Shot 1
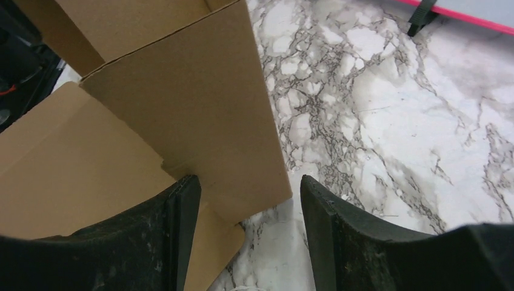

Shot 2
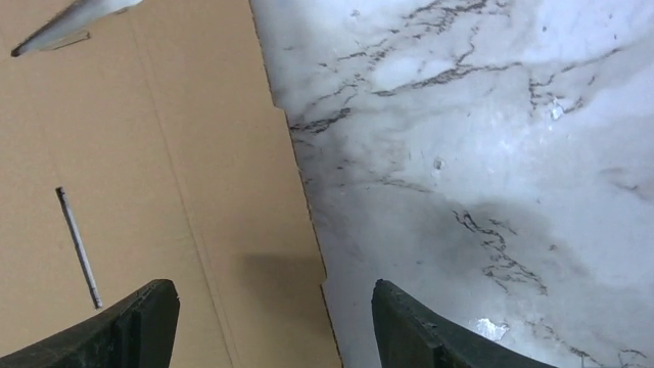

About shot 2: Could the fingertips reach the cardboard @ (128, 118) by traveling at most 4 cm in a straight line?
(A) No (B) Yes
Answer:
(A) No
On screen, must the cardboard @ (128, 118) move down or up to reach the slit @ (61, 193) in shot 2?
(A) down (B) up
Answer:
(A) down
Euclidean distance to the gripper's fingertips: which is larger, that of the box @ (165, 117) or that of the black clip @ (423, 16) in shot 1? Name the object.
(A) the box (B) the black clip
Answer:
(B) the black clip
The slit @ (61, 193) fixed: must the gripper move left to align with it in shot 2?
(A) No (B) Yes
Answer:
(B) Yes
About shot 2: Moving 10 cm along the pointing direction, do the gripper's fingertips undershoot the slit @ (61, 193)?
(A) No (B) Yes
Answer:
(A) No
